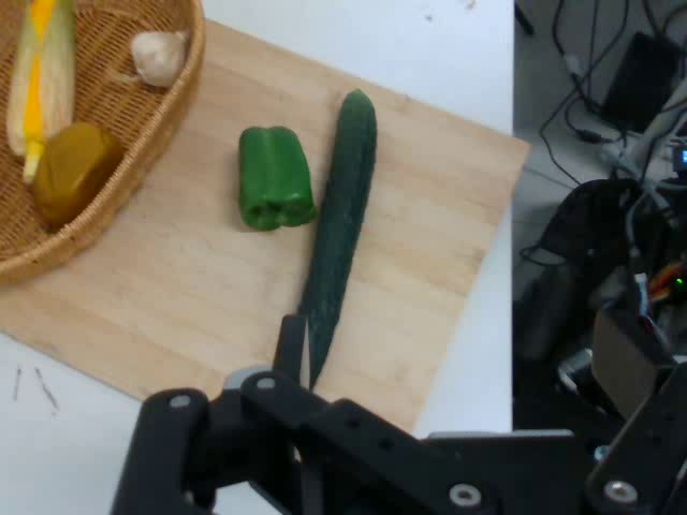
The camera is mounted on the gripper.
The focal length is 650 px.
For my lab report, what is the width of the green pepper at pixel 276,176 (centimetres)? 5.8 centimetres
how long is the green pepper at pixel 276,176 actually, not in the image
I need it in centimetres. 8.5 centimetres
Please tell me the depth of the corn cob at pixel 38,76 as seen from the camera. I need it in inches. 22.5 inches
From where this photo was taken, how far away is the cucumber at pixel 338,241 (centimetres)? 54.1 centimetres
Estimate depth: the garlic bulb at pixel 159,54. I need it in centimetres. 58.4 centimetres
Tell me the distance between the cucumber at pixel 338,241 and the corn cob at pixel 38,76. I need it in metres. 0.302 metres
